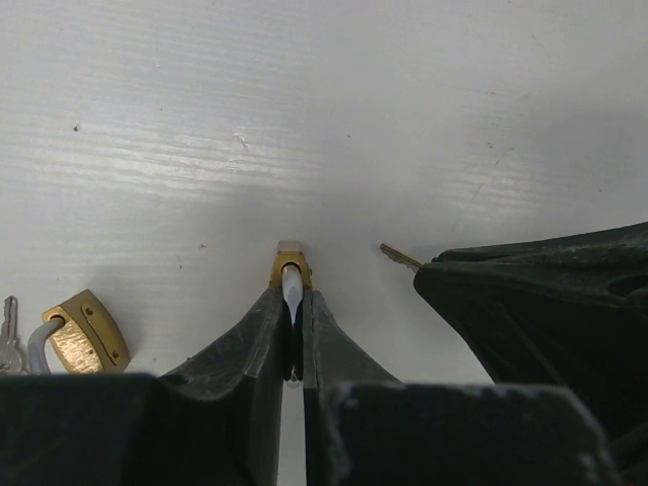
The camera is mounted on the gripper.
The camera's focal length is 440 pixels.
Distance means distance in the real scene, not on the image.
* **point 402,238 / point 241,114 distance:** 3.6 inches
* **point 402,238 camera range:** 8.1 inches
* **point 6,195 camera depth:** 6.7 inches
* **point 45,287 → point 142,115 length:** 3.2 inches
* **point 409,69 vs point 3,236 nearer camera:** Point 3,236
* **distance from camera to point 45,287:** 7.0 inches
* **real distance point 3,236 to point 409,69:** 7.3 inches
